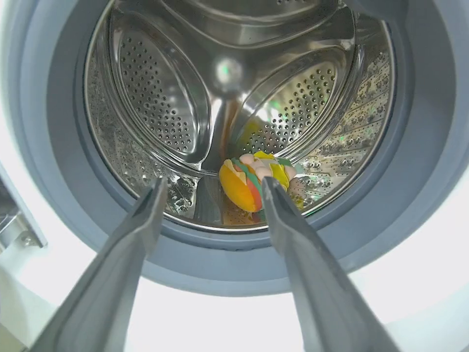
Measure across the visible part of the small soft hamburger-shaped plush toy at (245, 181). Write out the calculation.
Actual span ~ 14.3 cm
Opposite edges: (227, 196), (277, 158)
Apparent span = sqrt((277 - 227)**2 + (196 - 158)**2) = 63 px
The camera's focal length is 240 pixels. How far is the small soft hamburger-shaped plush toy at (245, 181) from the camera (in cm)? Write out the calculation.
Distance = focal length * actual span / apparent span = 240 * 14.3 / 63 = 54.5 cm
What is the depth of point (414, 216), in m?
0.195
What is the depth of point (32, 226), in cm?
21.9
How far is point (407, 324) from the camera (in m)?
0.254
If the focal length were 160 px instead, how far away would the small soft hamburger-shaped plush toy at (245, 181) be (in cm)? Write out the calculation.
Distance = focal length * actual span / apparent span = 160 * 14.3 / 63 = 36.3 cm
